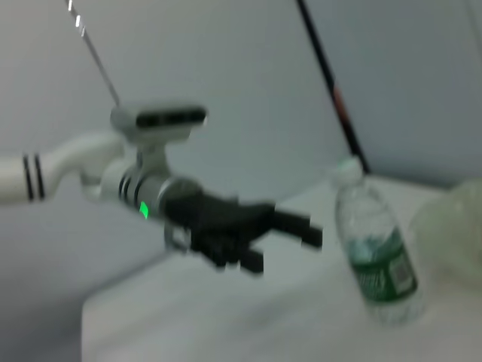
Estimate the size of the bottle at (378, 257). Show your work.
Actual size ≈ 17.2 cm
Edges: (342, 165), (404, 321)
Apparent size = √((404 − 342)² + (321 − 165)²) = 168 px
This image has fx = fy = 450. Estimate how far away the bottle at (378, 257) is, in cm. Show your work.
Depth = focal length × actual size ÷ apparent size = 450 × 17.2 ÷ 168 = 46.1 cm
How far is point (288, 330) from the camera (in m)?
0.522
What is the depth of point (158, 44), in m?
0.819
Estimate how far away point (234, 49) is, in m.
0.868
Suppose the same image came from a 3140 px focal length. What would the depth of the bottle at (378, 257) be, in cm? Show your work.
Depth = focal length × actual size ÷ apparent size = 3140 × 17.2 ÷ 168 = 321.5 cm
